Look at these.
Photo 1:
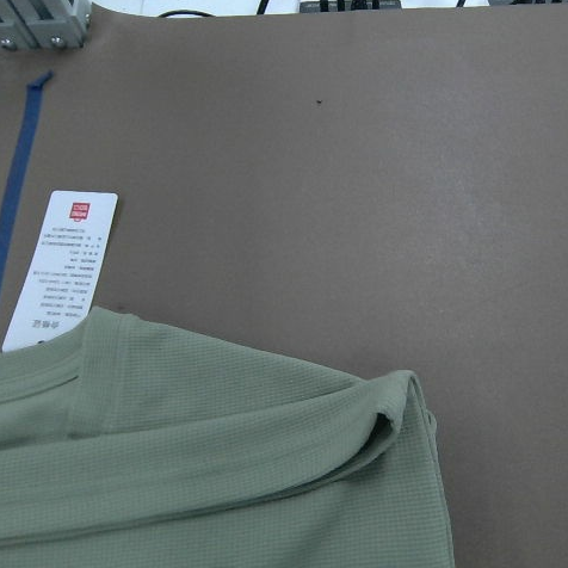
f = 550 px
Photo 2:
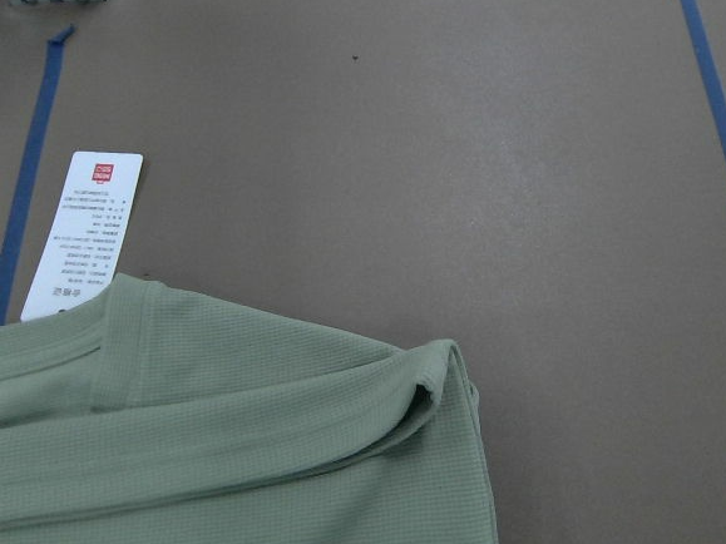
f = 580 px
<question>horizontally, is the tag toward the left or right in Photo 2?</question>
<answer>Left.</answer>
